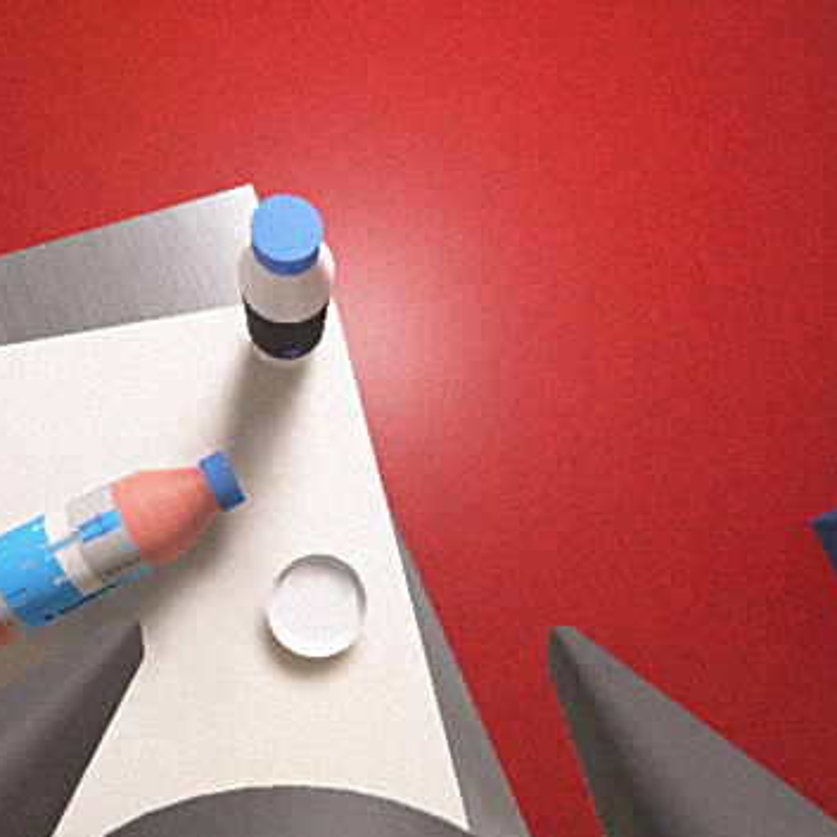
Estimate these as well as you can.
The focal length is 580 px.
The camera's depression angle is 71°.
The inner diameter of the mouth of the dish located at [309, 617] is 5.3 cm.
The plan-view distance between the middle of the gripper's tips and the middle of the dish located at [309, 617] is 0.3 cm.
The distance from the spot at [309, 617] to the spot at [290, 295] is 17.1 cm.
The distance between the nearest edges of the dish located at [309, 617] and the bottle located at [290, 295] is 10.9 cm.
